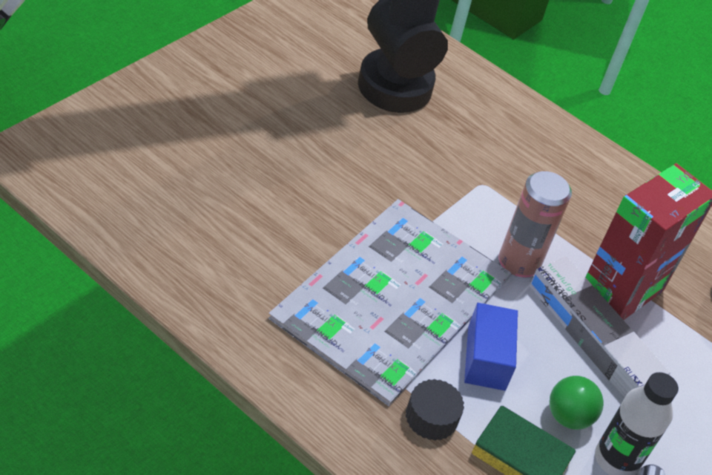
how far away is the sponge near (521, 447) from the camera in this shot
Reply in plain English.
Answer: I'd say 44.4 inches.
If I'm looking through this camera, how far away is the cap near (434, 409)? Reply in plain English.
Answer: I'd estimate 44.7 inches.
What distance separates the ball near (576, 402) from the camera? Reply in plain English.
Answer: 45.0 inches from the camera.
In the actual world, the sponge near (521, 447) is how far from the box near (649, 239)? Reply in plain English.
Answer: That's roughly 10.4 inches.
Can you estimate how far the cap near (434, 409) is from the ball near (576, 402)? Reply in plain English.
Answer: Around 5.8 inches, point to point.
